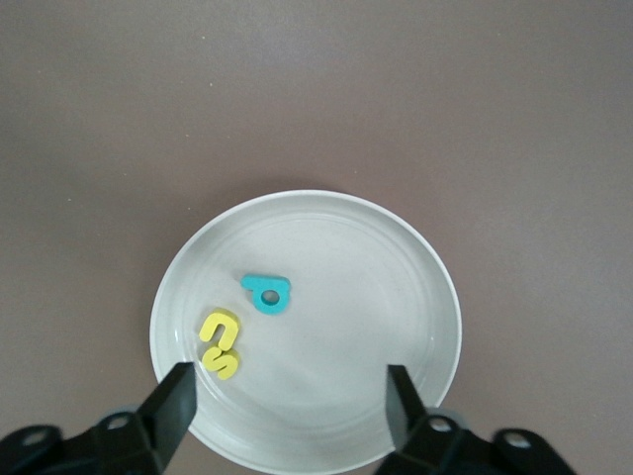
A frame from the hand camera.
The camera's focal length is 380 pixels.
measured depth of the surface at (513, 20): 9 inches
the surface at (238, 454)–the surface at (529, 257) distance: 10 inches
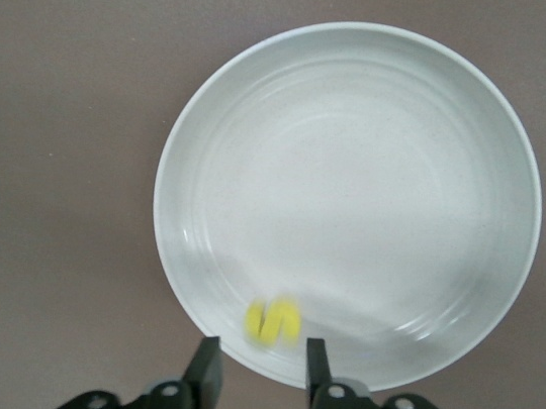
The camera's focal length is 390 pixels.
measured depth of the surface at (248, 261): 9 inches
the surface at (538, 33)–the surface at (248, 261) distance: 8 inches
